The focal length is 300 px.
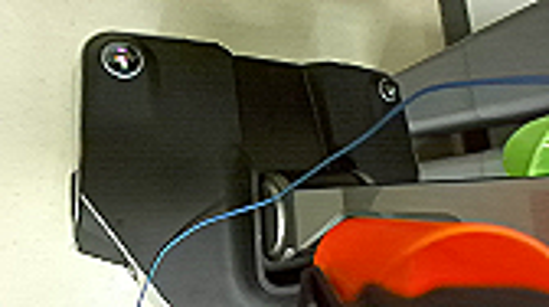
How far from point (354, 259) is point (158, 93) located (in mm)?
402

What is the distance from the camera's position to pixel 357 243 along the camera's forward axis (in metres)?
0.15

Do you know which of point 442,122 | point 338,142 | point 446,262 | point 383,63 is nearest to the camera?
point 446,262

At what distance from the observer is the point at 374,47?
3.588 feet

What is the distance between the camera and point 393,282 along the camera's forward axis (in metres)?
0.12

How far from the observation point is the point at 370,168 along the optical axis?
1.981 ft

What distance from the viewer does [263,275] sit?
40.6 cm

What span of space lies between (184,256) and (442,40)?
1.37 meters

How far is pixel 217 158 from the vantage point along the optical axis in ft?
1.49

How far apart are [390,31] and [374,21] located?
8.3 cm

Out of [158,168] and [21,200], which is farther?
[21,200]

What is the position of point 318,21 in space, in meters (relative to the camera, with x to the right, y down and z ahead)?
(0.148, -0.445, 0.996)

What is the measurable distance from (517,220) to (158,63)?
18.42 inches

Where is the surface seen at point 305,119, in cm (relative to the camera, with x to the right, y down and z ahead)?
(6.3, -7.0, 59.9)

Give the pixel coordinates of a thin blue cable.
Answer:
(328, 161)

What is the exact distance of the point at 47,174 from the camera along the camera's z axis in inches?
24.19

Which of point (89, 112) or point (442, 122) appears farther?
point (442, 122)

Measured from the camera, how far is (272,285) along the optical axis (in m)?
0.41
